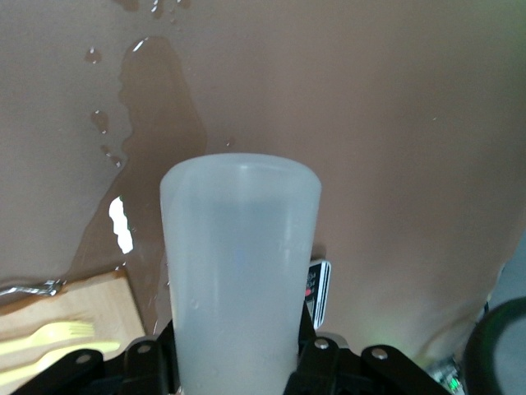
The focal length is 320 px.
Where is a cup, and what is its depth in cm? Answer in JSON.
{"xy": [240, 211], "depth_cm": 11.6}
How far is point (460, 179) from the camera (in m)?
0.539
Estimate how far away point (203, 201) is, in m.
0.115
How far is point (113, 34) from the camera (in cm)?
25.2
